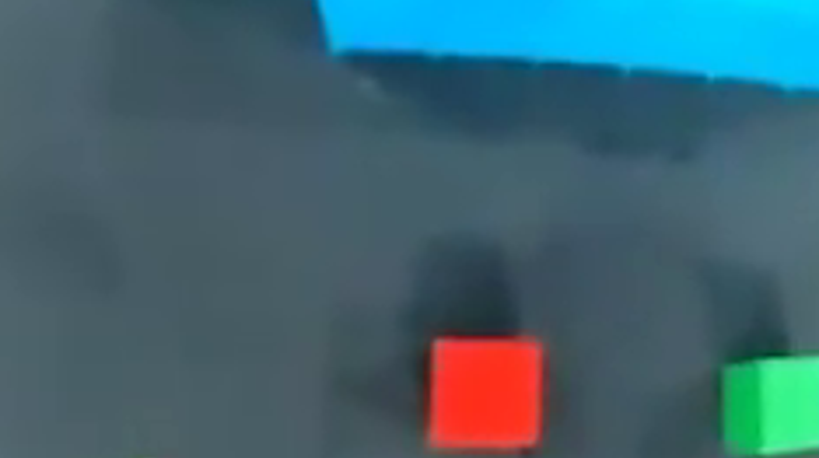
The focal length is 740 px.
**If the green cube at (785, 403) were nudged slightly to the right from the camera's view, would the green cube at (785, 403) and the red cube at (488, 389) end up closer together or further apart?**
further apart

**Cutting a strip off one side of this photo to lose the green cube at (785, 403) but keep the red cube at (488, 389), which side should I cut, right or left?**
right

